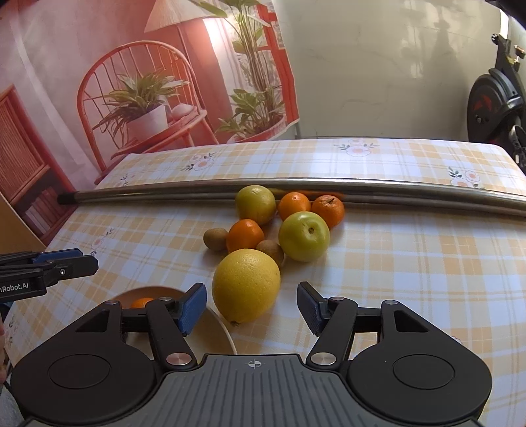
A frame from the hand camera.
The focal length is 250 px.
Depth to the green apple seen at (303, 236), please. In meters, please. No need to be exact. Approx. 0.21 meters
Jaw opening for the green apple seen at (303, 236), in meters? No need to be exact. Approx. 0.05 meters
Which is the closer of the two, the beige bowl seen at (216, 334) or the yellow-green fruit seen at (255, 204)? The beige bowl
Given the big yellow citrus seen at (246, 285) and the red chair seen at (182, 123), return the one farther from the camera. The red chair
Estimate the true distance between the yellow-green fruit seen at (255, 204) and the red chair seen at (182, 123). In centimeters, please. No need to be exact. Approx. 67 centimeters
